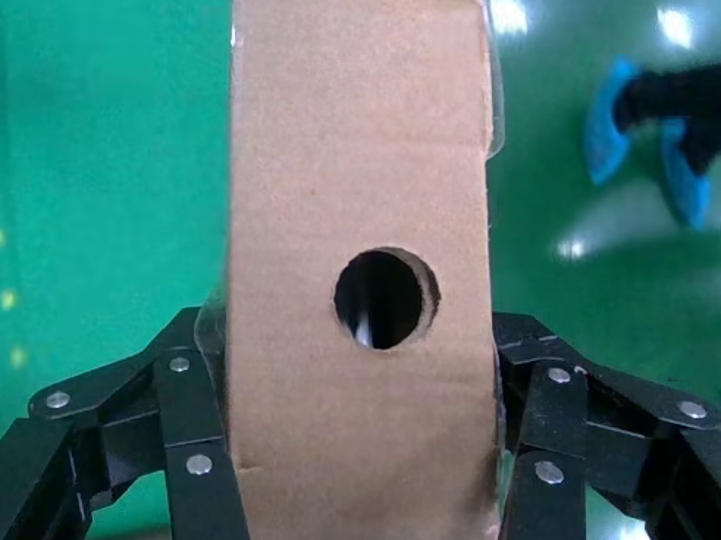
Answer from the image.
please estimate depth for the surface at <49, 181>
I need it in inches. Roughly 21.4 inches from the viewpoint.
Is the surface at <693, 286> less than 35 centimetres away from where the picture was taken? No
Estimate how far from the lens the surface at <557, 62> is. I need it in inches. Depth: 31.2 inches.
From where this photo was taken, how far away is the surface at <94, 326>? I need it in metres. About 0.526 metres from the camera.
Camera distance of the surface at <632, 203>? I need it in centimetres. Roughly 78.4 centimetres.
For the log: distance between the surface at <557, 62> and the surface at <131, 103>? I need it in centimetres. It's about 50.4 centimetres.
